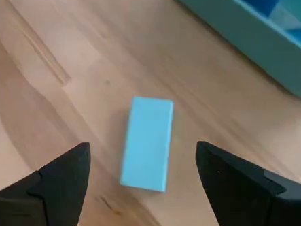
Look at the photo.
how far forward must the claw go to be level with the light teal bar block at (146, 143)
Around 3 cm to go.
